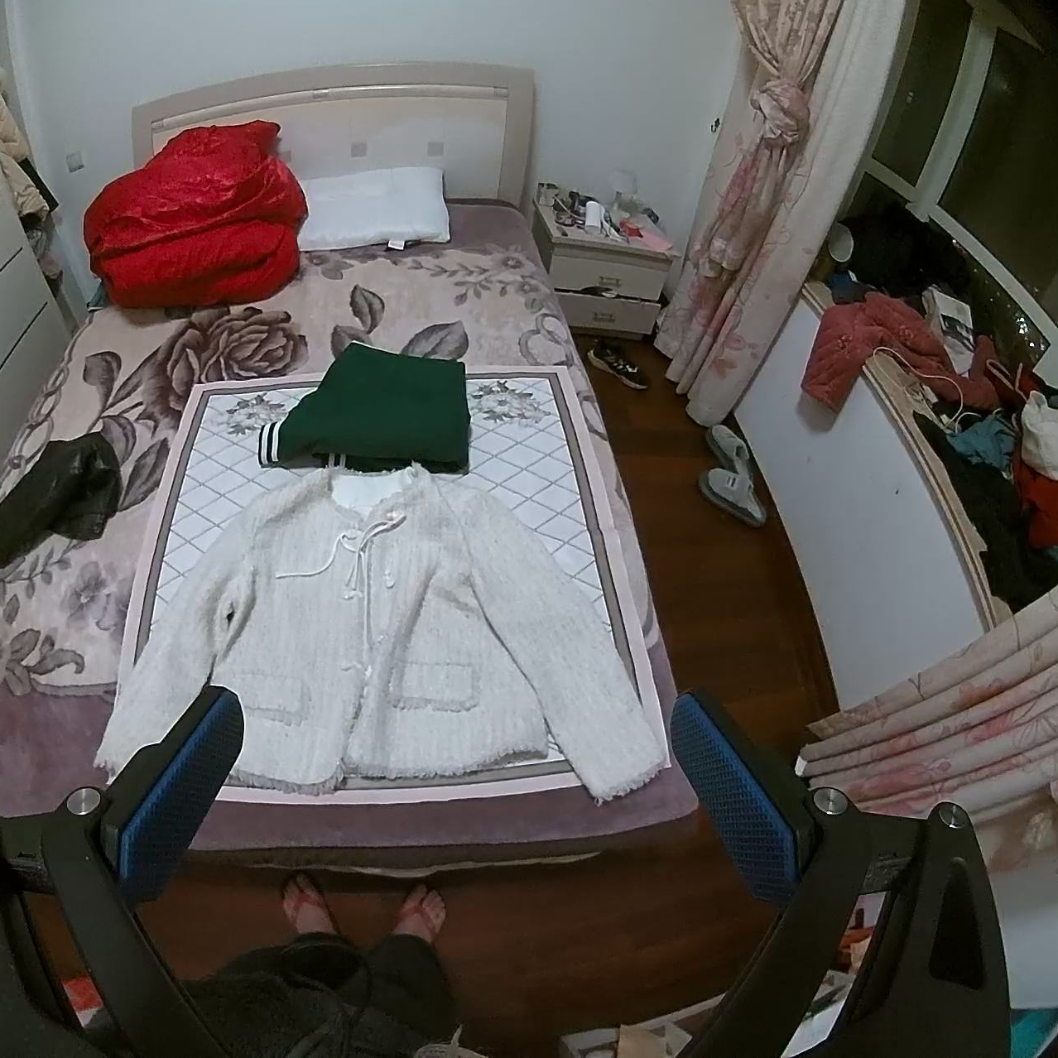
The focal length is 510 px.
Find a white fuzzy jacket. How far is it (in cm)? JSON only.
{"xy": [417, 637], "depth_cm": 74.9}
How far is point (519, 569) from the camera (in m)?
0.811
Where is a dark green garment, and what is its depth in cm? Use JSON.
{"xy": [380, 409], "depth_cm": 88.2}
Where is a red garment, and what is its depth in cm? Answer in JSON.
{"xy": [196, 226], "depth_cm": 96.1}
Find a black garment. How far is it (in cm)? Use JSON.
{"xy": [68, 495], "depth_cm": 77.3}
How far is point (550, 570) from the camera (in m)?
0.811
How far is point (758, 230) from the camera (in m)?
1.061
